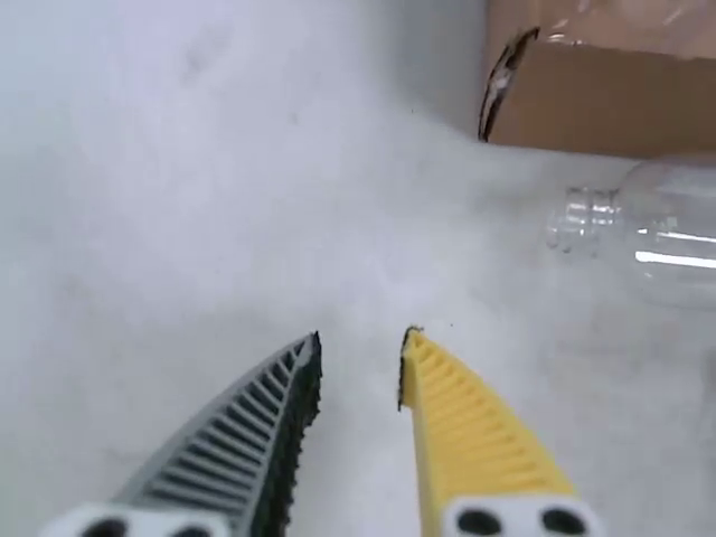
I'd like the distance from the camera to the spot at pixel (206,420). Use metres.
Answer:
Maybe 0.096 meters.
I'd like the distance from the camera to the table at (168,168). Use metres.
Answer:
Maybe 0.169 meters.
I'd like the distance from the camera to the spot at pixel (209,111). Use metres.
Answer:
Maybe 0.175 meters.
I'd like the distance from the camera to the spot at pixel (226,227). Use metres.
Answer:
Maybe 0.162 meters.
